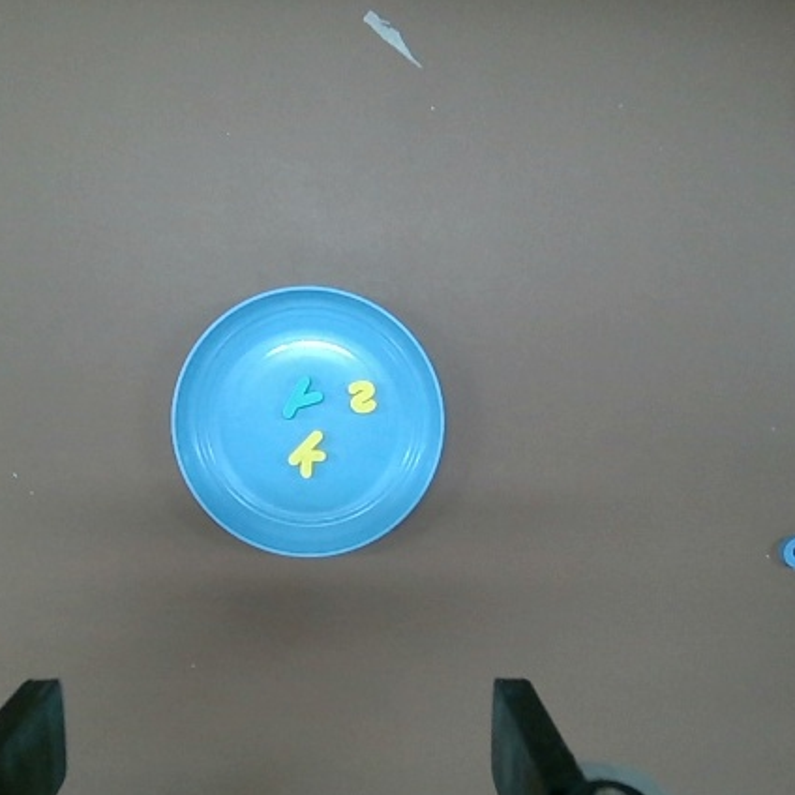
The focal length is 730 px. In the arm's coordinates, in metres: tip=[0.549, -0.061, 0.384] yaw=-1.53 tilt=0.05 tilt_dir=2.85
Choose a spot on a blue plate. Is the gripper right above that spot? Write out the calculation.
Blue plate: at (306, 413)
Going straight down, the gripper lands at: (321, 436)
Gap right in the picture ≈ -0.010 m
Gap up in the picture ≈ 0.017 m
Picture right, in the arm's axes = (cos(yaw), sin(yaw)) = (cos(-1.53), sin(-1.53)) = (0.041, -0.999)
Picture up, in the arm's axes = (-sin(yaw), cos(yaw)) = (0.999, 0.041)
Move = gap right × picture right + gap up × picture up = -0.010 × (0.041, -0.999) + 0.017 × (0.999, 0.041) = (0.017, 0.011) m
Target = tip + move = (0.549, -0.061) + (0.017, 0.011) = (0.566, -0.050) m
Distance to move = √(0.017² + 0.011²) = 0.02025 m
Lined up (within 0.02 m)? 0.02025 ≥ 0.02, so no
